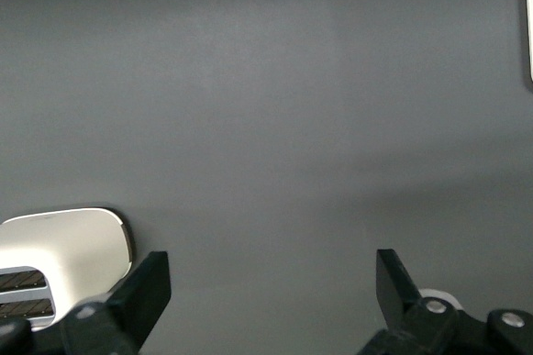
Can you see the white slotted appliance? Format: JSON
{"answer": true}
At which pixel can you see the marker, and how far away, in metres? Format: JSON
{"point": null, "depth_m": null}
